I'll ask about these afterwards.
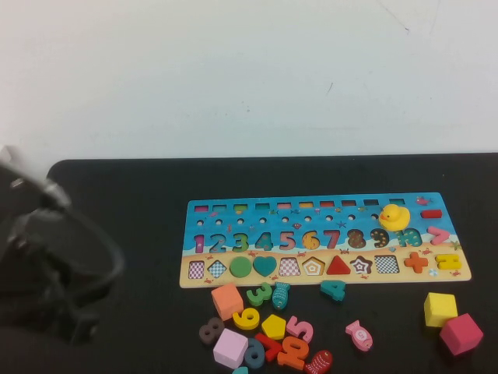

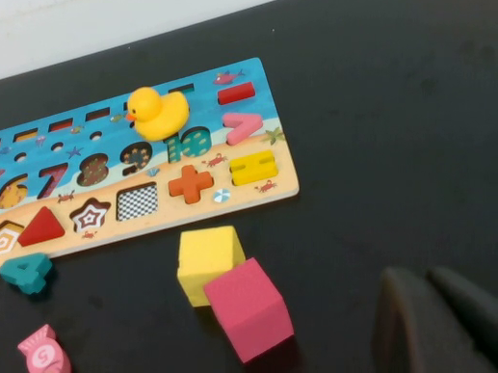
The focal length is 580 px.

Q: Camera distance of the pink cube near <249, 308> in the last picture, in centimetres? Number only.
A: 29.0
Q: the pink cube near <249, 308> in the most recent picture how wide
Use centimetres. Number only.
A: 3.4
